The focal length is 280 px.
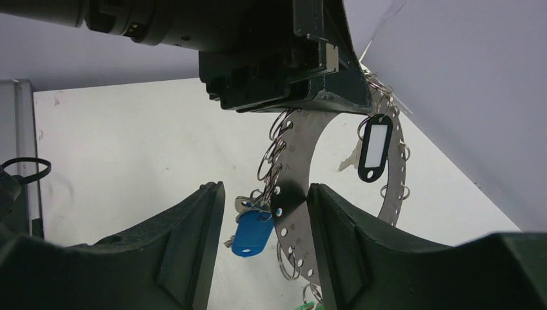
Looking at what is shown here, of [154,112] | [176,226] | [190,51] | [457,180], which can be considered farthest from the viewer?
[457,180]

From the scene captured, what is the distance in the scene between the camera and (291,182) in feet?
0.457

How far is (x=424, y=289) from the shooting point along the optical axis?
0.047m

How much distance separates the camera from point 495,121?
1.810ft

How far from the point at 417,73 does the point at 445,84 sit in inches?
2.87

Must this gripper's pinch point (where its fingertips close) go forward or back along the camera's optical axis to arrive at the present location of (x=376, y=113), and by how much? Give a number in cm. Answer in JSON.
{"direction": "forward", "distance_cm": 3.6}

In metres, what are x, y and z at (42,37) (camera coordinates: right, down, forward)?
(-0.328, -0.168, 0.395)

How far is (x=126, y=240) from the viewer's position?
0.238 feet

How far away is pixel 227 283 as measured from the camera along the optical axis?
322 millimetres

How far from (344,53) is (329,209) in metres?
0.091

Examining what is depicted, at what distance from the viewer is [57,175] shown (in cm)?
35.1

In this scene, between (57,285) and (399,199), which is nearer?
(57,285)

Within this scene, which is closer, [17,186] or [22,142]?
[17,186]

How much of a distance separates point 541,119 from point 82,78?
0.802 meters

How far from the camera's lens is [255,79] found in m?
0.118

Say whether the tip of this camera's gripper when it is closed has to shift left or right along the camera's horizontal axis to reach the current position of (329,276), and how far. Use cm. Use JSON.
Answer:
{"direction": "right", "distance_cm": 2.4}

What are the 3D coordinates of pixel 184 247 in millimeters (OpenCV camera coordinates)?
(-26, 27, 82)

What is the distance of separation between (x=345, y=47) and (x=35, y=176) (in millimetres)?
379

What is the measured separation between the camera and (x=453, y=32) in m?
0.579

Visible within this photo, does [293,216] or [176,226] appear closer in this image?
[176,226]

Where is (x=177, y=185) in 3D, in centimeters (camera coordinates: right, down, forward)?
(-13.1, 4.2, 38.8)

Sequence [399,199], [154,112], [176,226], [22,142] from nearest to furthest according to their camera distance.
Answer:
1. [176,226]
2. [399,199]
3. [22,142]
4. [154,112]

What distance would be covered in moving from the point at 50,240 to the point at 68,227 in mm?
19

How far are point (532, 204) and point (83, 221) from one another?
75.1 centimetres

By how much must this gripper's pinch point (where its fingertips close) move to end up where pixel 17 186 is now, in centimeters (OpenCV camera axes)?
(-20.7, 0.8, 7.9)

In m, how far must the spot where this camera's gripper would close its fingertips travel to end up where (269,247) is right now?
0.238

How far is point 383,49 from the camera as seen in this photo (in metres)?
0.730
